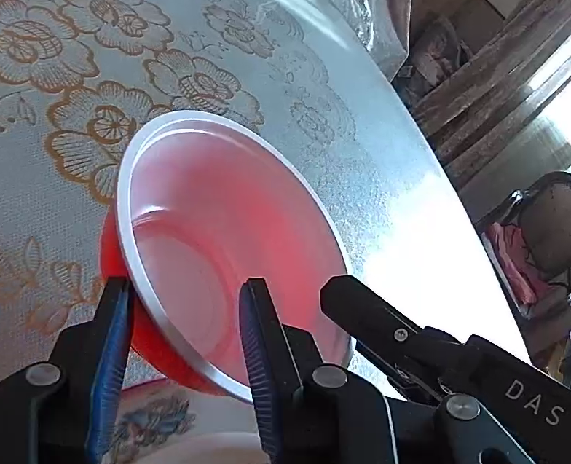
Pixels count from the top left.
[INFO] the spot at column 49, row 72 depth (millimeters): 264
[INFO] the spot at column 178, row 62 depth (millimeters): 367
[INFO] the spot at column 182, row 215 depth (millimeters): 182
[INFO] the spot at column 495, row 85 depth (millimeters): 2154
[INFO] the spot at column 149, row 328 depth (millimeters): 112
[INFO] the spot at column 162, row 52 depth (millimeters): 359
